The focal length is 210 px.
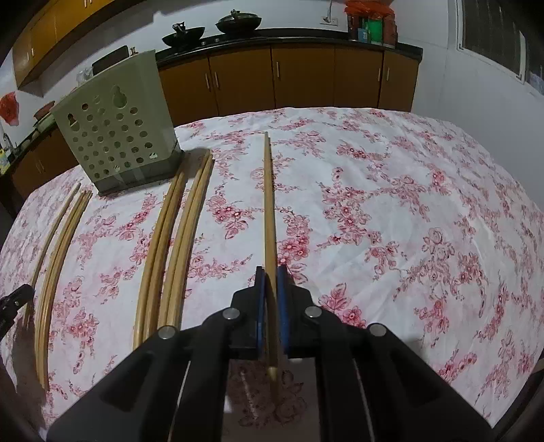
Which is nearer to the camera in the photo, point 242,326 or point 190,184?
point 242,326

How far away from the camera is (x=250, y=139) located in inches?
9.99

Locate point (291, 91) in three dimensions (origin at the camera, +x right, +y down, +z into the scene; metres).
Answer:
(0.133, -0.847, 1.167)

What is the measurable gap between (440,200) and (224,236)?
214 millimetres

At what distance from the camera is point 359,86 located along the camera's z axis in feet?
3.769

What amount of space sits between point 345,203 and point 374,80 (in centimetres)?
152.7

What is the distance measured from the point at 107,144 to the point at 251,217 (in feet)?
0.591

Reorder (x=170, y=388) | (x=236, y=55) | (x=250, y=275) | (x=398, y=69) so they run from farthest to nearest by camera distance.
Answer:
(x=398, y=69)
(x=236, y=55)
(x=250, y=275)
(x=170, y=388)

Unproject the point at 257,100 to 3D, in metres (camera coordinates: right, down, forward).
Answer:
(-0.085, -0.784, 1.192)

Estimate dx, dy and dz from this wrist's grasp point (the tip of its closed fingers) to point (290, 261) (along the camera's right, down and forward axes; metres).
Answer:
(0.012, -0.010, 0.009)

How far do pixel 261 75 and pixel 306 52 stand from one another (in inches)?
12.87

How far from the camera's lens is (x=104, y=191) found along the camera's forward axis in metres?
0.208

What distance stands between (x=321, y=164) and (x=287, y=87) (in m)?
1.229

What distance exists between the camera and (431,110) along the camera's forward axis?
105.3cm

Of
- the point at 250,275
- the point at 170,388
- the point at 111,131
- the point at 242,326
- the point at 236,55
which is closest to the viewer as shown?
the point at 170,388

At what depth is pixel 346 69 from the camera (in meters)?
1.053

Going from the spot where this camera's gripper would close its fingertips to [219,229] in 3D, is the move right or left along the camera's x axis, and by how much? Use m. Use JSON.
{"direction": "left", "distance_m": 0.041}

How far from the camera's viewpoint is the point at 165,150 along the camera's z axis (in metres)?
0.194

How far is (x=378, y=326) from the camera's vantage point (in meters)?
0.065

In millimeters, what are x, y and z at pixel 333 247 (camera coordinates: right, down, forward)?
(44, 18, 142)

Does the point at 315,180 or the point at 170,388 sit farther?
the point at 315,180

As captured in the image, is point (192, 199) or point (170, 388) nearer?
point (170, 388)

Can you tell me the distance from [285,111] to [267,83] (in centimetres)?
105.0

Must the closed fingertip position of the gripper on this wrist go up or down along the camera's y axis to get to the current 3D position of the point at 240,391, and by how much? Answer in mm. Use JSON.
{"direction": "down", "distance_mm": 56}

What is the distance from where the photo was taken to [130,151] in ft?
0.589

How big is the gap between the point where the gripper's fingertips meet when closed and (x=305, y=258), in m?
0.027

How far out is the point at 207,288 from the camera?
0.421 feet
